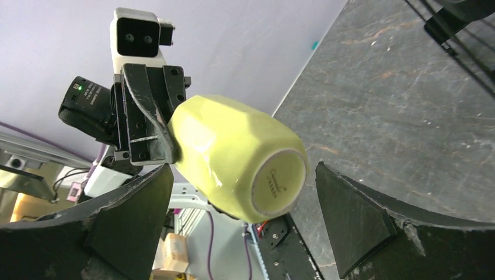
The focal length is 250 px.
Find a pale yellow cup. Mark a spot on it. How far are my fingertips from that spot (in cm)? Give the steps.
Where the fingertips would meet: at (243, 169), depth ~ 15.0 cm
Pale yellow cup: at (243, 160), depth ~ 14.8 cm
Forward = object depth - fingertip depth = 14.8 - 15.0 = -0.2 cm
Right of the fingertips ~ 0.0 cm
Down from the fingertips ~ -0.5 cm
Straight-line distance = sqrt(forward**2 + right**2 + down**2) = sqrt((-0.2)**2 + 0.0**2 + (-0.5)**2) = 0.5 cm
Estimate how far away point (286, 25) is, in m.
0.71
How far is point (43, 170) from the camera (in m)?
0.71
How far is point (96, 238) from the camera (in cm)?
7.4
